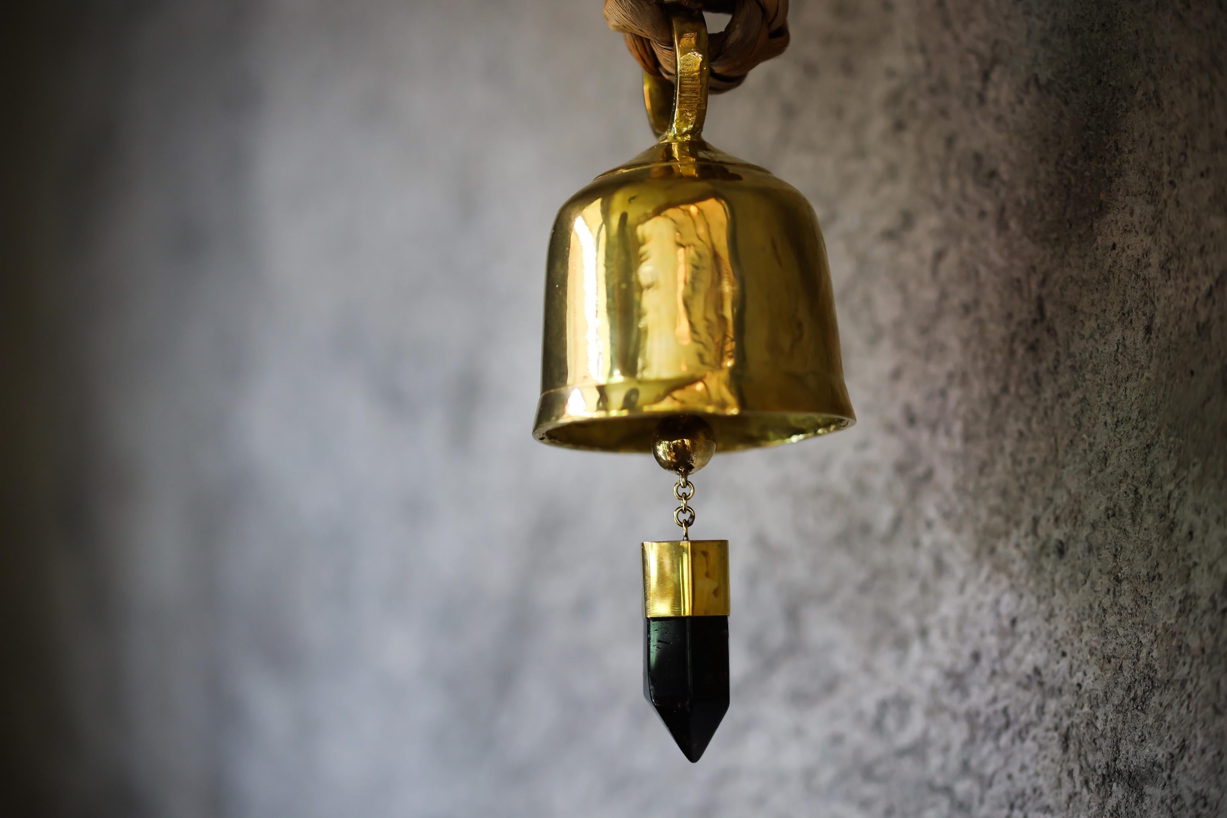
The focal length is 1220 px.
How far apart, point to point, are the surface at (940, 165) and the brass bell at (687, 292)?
That's roughly 0.148 m.
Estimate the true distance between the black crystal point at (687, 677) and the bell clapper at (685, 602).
The distance is about 0.013 m.
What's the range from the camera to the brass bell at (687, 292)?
Close to 0.214 m.
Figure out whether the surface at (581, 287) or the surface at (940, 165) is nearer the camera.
The surface at (581, 287).
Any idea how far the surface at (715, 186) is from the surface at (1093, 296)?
I'd say 0.127 m.
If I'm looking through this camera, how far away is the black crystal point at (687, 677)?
Its depth is about 0.222 m.
